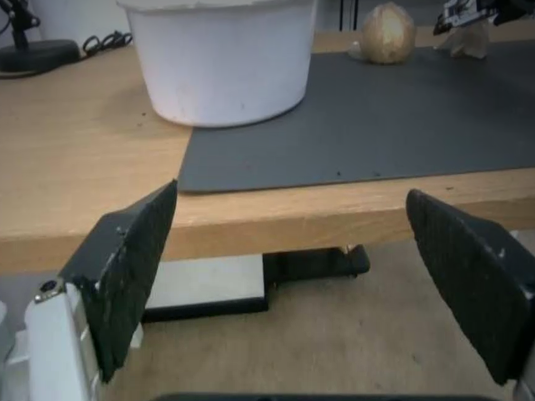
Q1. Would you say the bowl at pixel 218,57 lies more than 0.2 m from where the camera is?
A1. Yes

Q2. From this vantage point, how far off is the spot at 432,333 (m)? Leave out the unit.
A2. 1.084

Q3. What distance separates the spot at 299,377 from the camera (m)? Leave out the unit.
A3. 0.992

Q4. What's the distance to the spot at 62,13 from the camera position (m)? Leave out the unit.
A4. 0.759

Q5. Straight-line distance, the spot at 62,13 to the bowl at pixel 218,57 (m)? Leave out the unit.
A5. 0.733

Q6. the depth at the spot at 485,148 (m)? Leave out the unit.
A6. 0.267

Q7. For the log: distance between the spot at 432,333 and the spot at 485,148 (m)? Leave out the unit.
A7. 0.994

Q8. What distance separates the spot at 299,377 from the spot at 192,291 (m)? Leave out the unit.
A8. 0.466

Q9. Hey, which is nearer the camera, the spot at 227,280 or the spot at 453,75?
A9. spot at 453,75

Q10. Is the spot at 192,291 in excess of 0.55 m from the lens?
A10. Yes

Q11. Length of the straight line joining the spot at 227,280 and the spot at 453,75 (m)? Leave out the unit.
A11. 0.907

